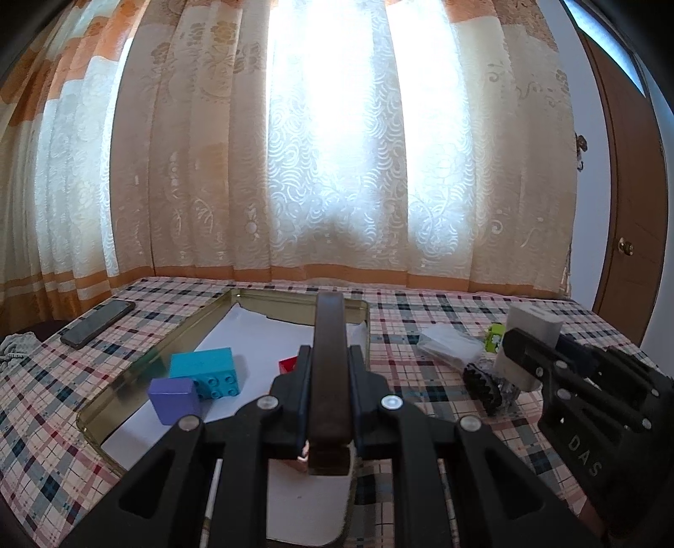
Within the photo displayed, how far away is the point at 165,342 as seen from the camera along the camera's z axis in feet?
0.72

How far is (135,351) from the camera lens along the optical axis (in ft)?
0.86

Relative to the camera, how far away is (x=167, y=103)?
369 mm

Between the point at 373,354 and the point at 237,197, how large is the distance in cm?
37.7

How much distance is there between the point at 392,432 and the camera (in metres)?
0.07

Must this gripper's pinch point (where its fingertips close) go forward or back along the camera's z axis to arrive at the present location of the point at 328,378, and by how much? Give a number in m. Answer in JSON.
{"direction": "back", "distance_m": 0.034}

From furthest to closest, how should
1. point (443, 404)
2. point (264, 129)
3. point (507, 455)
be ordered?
point (264, 129) → point (443, 404) → point (507, 455)

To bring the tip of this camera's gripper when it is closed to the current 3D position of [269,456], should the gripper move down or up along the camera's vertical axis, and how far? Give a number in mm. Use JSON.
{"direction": "down", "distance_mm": 17}

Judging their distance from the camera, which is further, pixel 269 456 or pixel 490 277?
pixel 490 277

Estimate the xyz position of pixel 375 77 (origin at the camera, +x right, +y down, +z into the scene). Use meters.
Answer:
(0.083, -0.385, 0.348)

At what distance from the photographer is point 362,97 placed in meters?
0.38

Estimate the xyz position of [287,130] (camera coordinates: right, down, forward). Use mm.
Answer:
(-76, -286, 401)

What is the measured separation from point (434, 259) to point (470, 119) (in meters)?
0.31

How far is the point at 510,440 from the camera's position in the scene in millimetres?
161

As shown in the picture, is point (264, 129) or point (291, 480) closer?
point (291, 480)

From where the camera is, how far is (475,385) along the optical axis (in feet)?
0.73

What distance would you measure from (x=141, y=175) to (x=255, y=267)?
363mm

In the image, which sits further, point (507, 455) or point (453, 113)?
point (453, 113)

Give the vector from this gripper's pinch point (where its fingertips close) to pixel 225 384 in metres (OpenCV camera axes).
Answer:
(-0.094, 0.053, 0.079)

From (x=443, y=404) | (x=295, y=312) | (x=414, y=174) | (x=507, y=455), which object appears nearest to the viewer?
(x=507, y=455)

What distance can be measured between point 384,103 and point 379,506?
1.762ft

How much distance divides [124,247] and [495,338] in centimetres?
77.5

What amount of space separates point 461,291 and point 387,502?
0.47 metres

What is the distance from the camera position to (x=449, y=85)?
34.2cm

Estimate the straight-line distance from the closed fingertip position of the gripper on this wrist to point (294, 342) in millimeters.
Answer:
190

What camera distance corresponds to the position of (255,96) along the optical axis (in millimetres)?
370

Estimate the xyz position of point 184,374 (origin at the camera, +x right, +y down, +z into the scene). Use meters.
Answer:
(-0.128, 0.075, 0.192)
